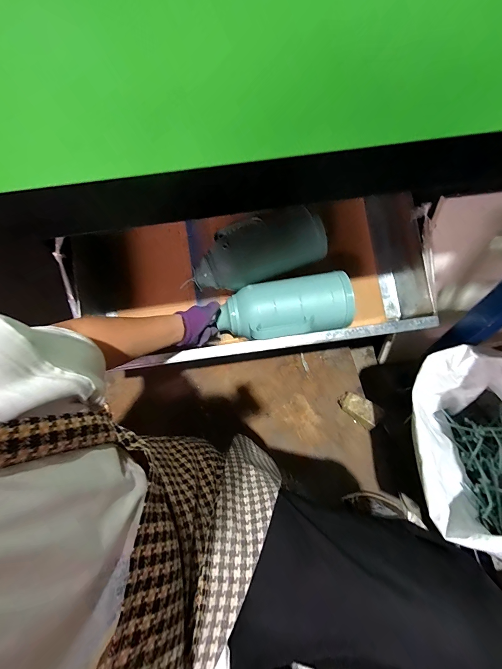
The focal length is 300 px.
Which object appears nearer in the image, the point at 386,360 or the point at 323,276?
the point at 323,276

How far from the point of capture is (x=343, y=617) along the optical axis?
1.192ft

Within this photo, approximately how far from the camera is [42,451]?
0.605 feet

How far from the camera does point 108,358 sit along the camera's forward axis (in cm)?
48.9

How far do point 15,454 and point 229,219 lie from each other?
883mm

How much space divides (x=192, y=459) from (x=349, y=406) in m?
0.593

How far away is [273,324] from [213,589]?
0.520 m

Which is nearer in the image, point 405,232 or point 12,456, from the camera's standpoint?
point 12,456

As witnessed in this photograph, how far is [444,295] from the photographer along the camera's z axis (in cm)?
90.9

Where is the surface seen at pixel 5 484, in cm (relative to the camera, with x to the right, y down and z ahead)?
(-13.6, 8.3, 16.6)

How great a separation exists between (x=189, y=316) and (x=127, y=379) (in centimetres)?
48.3

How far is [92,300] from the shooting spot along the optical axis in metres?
0.816

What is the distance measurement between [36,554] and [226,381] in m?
0.805

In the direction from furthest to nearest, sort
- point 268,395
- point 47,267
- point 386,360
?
point 386,360 > point 268,395 > point 47,267

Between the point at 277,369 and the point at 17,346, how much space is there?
0.824 metres

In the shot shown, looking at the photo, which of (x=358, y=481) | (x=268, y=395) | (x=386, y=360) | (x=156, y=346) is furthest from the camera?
(x=386, y=360)

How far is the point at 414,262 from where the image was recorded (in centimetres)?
88.6

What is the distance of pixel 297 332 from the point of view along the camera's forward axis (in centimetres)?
72.7

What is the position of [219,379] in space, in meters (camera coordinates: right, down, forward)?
(-0.101, 0.145, 0.970)

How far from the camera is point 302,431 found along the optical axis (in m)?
0.897

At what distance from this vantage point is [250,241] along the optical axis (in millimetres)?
776

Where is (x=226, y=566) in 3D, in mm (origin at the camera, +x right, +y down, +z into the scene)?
(-28, 266, 342)

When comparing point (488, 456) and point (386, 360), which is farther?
point (386, 360)
